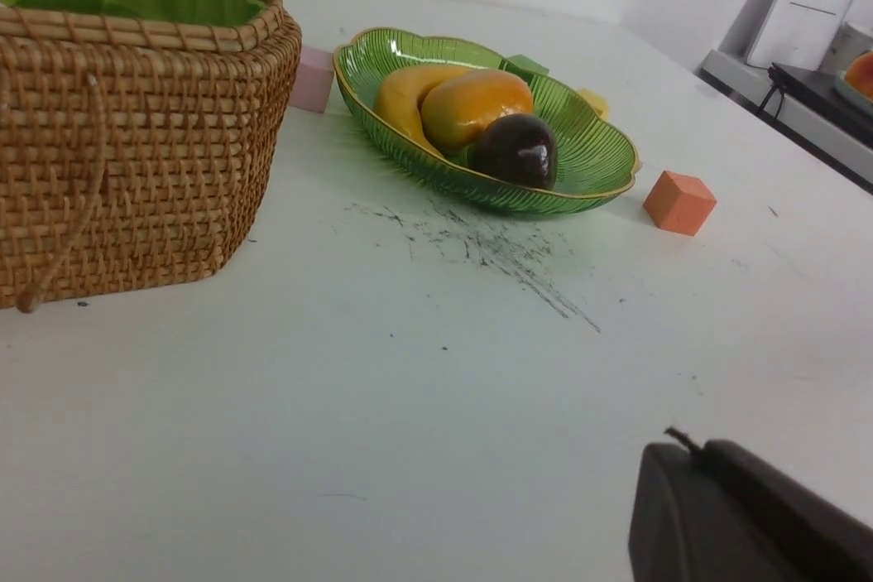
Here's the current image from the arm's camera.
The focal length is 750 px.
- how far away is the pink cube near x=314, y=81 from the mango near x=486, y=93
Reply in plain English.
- ~12.5 cm
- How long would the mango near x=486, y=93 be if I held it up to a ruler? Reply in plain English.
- I'd say 8.7 cm.
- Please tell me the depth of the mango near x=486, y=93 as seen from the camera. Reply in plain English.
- Its depth is about 53.9 cm.
